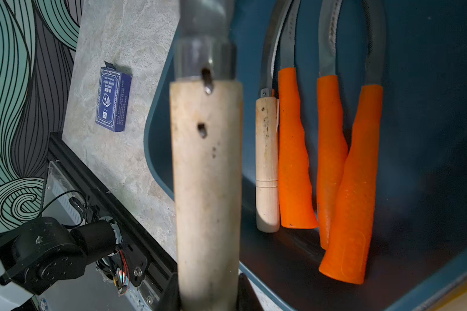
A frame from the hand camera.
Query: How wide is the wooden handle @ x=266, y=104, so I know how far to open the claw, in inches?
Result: Approximately 0.8 inches
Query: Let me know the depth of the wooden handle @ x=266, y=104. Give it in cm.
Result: Approximately 19.7 centimeters
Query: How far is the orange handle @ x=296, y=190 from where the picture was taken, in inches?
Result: Approximately 7.3 inches
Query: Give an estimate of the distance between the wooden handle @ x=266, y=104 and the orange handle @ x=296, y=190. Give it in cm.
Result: Approximately 8.3 centimeters
